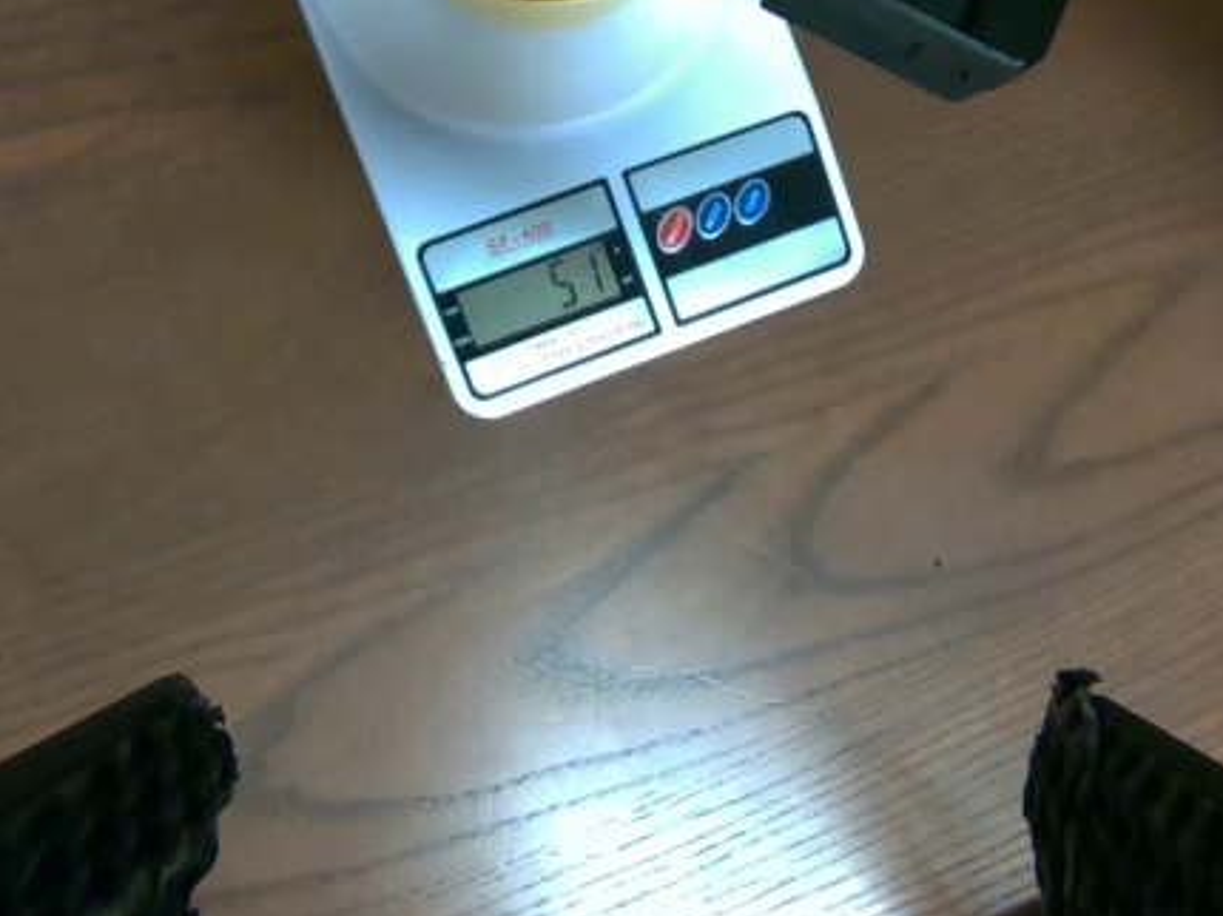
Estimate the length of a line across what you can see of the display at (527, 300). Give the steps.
True size ≈ 5.1 cm
Edge pixels: (467, 324), (610, 268)
Apparent size = √((610 - 467)² + (324 - 268)²) = 154 px
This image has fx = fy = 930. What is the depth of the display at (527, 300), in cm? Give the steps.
Distance = focal length · true size / apparent size = 930 · 5.1 / 154 = 30.8 cm
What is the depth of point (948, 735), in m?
0.34
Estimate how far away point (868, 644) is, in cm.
33.7
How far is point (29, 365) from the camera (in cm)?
30.9
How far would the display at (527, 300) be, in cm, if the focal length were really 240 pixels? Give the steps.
Distance = focal length · true size / apparent size = 240 · 5.1 / 154 = 7.9 cm
